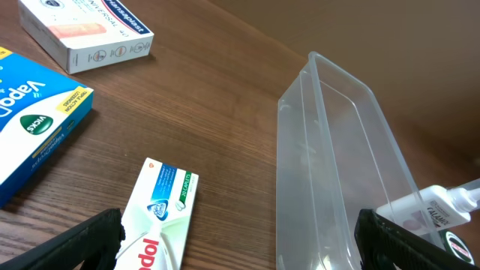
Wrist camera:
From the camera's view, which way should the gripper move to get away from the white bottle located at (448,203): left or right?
Left

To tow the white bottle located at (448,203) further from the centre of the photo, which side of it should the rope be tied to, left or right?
Right

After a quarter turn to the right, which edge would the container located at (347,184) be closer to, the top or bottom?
Bottom

